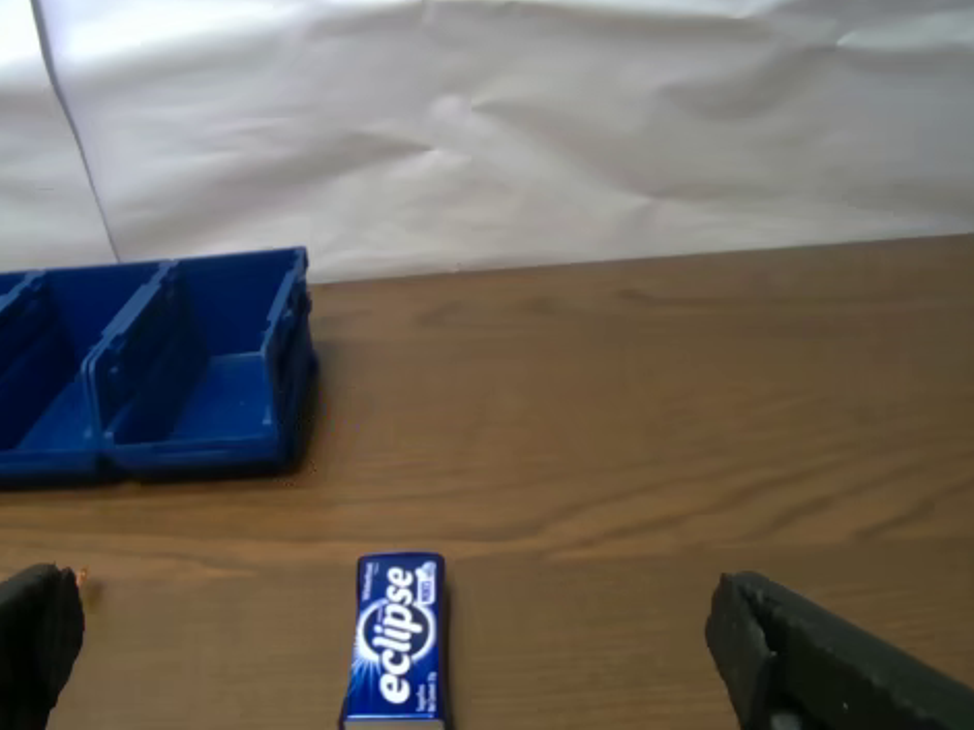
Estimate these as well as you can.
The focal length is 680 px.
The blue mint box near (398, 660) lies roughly 6.9 inches from the fingertips.
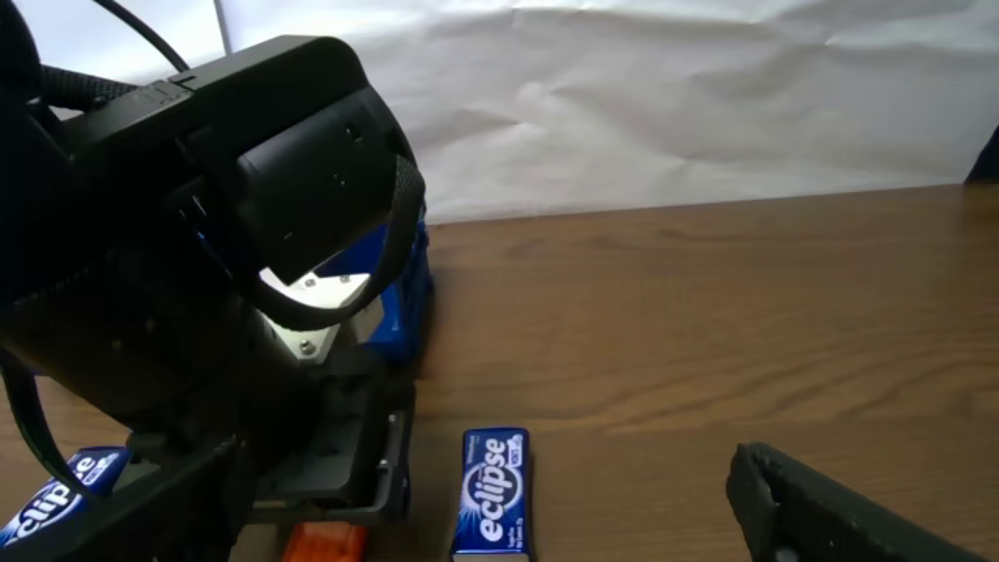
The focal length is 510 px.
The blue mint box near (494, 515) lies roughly 6.8 inches from the fingertips.
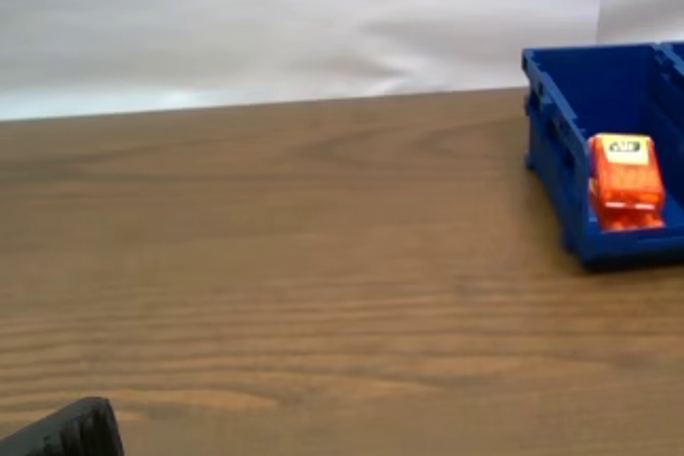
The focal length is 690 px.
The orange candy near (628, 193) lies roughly 12.9 inches from the fingertips.
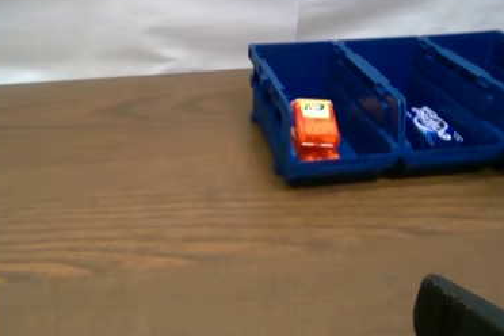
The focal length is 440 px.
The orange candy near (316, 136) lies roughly 12.9 inches from the fingertips.
